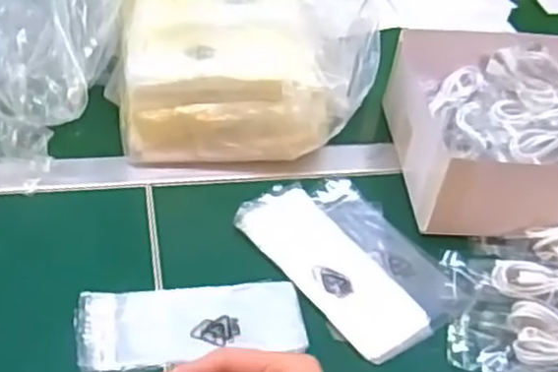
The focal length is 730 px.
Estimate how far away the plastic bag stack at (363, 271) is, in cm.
63.1
